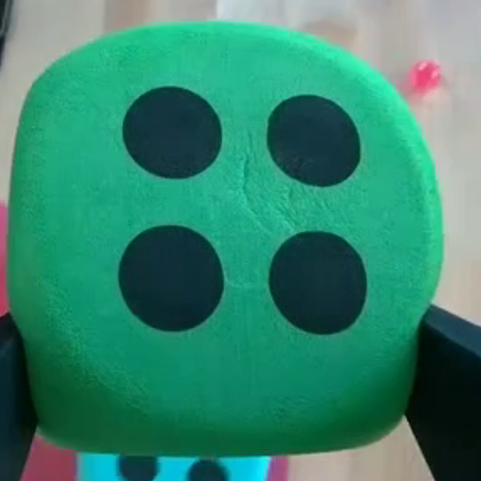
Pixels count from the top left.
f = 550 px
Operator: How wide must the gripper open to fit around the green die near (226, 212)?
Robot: Around 73mm
